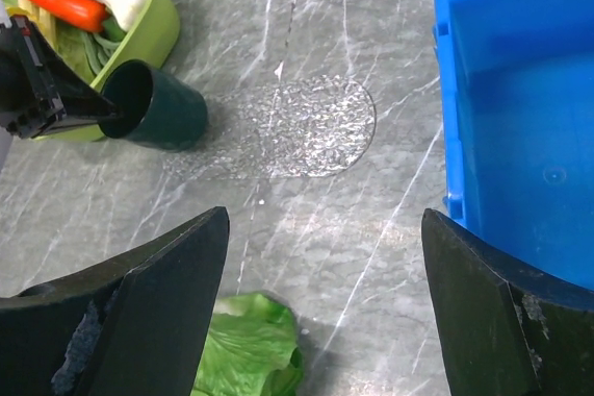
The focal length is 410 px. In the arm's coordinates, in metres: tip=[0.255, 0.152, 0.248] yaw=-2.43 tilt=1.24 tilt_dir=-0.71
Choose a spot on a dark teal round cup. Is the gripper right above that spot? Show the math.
Dark teal round cup: pixel (164, 118)
Going straight down, the gripper lands at: (444, 272)
Offset right in the picture ≈ -0.265 m
Offset up in the picture ≈ 0.161 m
Picture right, in the arm's axes = (cos(yaw), sin(yaw)) = (cos(-2.43), sin(-2.43)) = (-0.757, -0.653)
Picture up, in the arm's axes = (-sin(yaw), cos(yaw)) = (0.653, -0.757)
Move = offset right × picture right + offset up × picture up = -0.265 × (-0.757, -0.653) + 0.161 × (0.653, -0.757) = (0.306, 0.051) m
Goal = tip + move = (0.255, 0.152) + (0.306, 0.051) = (0.561, 0.203) m
Length of the move = √(0.306² + 0.051²) = 0.310 m
Lined up (within 0.02 m)? 0.310 ≥ 0.02, so no
